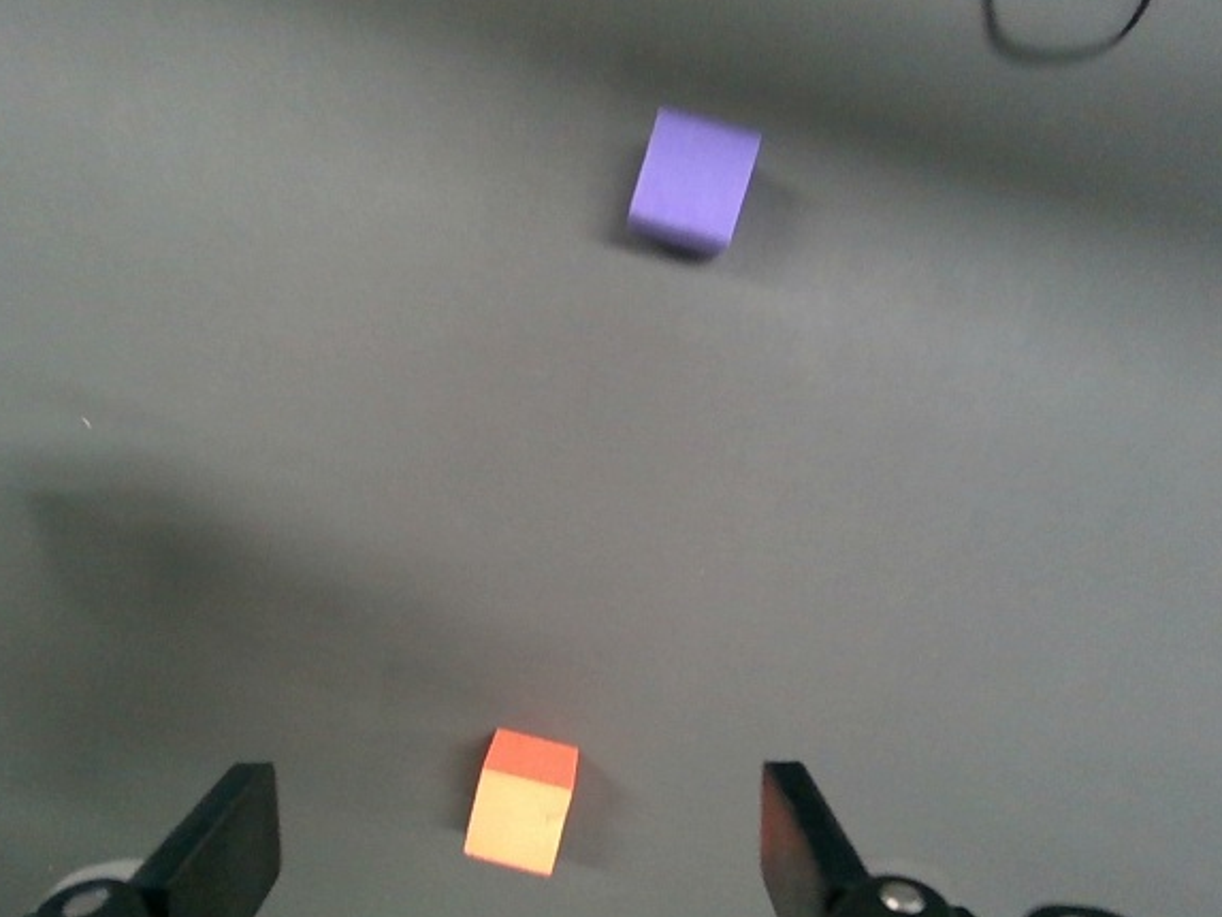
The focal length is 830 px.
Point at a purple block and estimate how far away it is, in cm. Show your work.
Position in the image: (696, 178)
Opposite edges: (641, 170), (743, 200)
Span in the image = sqrt((743 - 641)^2 + (200 - 170)^2) = 106 px
True span ≈ 6.1 cm
Distance from the camera = focal length * true span / span in the image = 830 * 6.1 / 106 = 47.8 cm
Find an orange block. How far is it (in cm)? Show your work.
Position in the image: (525, 800)
Opposite edges: (504, 867), (538, 735)
Span in the image = sqrt((538 - 504)^2 + (867 - 735)^2) = 136 px
True span ≈ 8.9 cm
Distance from the camera = focal length * true span / span in the image = 830 * 8.9 / 136 = 54.3 cm
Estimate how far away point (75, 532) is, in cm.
59.5
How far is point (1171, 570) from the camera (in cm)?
53.7
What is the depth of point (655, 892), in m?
0.597
